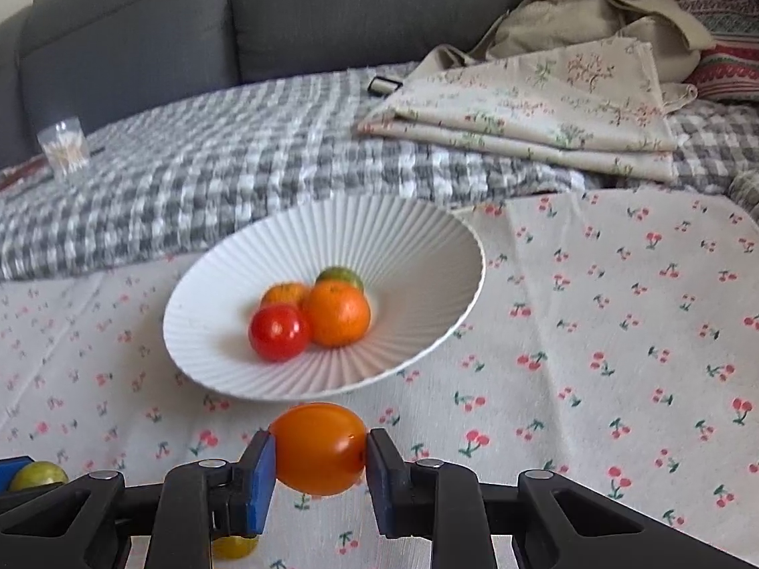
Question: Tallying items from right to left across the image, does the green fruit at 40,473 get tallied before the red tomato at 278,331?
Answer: No

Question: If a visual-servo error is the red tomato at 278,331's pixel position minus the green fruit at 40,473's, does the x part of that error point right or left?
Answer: Right

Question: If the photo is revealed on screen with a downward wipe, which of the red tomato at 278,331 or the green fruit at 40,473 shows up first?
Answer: The red tomato

